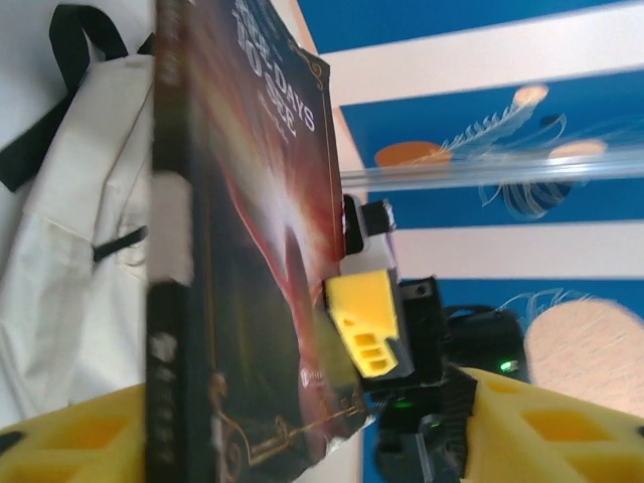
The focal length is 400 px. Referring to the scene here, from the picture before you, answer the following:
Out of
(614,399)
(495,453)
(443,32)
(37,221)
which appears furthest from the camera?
(614,399)

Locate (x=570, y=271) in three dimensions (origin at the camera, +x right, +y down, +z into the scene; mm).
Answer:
(488, 60, 774)

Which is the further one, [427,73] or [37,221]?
[427,73]

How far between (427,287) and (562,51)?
49.5 centimetres

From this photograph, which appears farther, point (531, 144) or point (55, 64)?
point (531, 144)

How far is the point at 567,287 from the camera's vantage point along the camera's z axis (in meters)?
0.766

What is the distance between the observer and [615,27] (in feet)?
1.637

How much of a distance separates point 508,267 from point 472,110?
33.3 centimetres

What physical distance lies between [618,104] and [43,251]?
0.812 m

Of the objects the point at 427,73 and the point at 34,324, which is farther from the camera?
the point at 427,73

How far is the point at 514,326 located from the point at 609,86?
537 millimetres

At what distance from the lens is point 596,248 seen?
772 millimetres

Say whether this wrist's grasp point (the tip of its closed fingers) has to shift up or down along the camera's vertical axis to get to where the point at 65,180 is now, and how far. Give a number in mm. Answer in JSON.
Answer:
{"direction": "up", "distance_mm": 79}

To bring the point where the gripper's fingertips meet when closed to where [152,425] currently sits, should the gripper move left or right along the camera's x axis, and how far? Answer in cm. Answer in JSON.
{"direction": "left", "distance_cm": 2.9}

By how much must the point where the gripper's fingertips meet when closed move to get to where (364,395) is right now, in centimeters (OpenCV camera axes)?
(2.1, 4.8, 11.8)

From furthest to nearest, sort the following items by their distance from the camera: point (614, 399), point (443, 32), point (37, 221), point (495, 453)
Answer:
point (614, 399) → point (443, 32) → point (37, 221) → point (495, 453)

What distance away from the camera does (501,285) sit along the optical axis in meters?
0.803

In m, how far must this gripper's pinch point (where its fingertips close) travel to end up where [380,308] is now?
0.088

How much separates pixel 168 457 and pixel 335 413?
0.334ft

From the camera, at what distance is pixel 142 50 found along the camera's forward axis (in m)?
0.385

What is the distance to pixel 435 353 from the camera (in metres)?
0.216

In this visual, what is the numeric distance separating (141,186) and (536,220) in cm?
76.4

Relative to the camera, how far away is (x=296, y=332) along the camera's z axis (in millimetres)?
126

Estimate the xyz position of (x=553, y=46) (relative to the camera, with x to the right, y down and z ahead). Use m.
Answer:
(0.314, -0.264, 0.532)

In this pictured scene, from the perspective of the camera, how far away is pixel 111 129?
32.6 cm

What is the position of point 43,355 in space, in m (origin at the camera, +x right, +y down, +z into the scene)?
(-0.191, 0.079, 0.268)

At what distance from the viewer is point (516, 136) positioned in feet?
2.466
